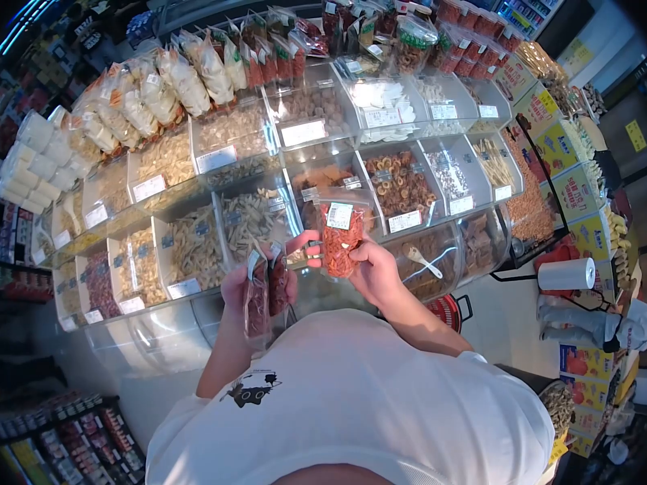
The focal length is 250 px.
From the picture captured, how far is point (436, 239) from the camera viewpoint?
899mm

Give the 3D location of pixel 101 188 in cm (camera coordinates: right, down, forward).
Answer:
(-69.1, -17.5, 53.0)

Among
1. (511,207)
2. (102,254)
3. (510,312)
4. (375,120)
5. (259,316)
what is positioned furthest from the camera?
(510,312)

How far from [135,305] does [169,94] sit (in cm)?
54.6

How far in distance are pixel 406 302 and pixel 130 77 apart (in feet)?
2.57

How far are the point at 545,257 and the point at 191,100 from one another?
2621mm

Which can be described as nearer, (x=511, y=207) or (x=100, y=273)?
(x=100, y=273)

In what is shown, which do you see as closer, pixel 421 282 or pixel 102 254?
pixel 102 254

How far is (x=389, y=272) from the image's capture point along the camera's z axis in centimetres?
33.4

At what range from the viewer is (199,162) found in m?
0.48

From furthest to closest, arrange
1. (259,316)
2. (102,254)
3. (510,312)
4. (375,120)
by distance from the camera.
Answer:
(510,312) > (102,254) > (375,120) > (259,316)

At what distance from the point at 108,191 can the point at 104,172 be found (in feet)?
0.22

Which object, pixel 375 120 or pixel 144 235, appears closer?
pixel 375 120

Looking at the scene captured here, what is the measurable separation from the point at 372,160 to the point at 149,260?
70.8 centimetres

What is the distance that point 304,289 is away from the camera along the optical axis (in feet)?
3.10

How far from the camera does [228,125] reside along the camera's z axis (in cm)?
57.3

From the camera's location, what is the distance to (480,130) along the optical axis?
0.67m

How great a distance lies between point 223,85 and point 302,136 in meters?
0.21

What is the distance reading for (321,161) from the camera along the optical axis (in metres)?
0.63

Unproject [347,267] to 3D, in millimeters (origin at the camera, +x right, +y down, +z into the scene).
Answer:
(36, 36, 363)

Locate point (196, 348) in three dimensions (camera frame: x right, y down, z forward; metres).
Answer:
(-0.479, 0.399, 0.785)

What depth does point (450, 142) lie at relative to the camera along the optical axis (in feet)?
2.35

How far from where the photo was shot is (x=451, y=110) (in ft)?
1.83
